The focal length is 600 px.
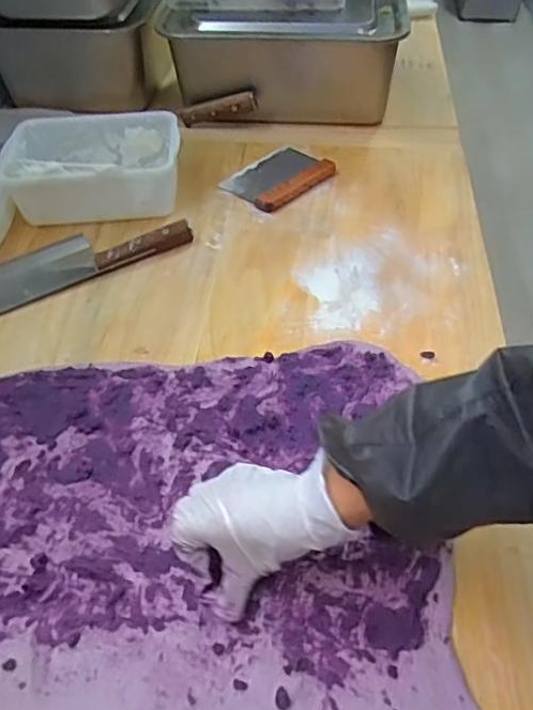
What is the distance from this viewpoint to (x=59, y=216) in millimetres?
816

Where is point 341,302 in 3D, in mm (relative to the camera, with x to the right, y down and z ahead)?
(90, -64, 708)

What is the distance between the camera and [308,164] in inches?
35.20

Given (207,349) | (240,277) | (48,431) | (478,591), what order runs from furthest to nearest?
(240,277) > (207,349) > (48,431) > (478,591)

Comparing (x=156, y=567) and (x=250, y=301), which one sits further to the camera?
(x=250, y=301)

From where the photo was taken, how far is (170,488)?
21.87 inches

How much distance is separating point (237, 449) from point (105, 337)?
22.1 cm

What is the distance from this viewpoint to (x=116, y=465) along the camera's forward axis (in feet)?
1.886

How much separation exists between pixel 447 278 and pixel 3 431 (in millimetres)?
524

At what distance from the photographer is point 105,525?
541 millimetres

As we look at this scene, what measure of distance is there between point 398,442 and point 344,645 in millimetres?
174

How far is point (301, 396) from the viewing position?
610 millimetres

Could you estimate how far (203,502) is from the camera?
0.483 metres

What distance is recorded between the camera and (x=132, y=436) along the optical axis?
59.4 centimetres

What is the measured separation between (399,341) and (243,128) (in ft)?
1.623

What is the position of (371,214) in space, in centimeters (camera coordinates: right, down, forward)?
(14.6, -19.5, 81.4)

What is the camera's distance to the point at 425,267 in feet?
2.458

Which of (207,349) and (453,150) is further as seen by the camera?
(453,150)

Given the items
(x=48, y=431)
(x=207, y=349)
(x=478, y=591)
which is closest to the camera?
(x=478, y=591)

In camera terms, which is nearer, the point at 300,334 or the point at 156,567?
the point at 156,567

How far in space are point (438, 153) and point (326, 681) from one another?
29.22 inches

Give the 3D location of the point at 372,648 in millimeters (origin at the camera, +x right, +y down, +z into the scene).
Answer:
(80, 216, 468)

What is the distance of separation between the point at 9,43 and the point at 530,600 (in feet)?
3.420
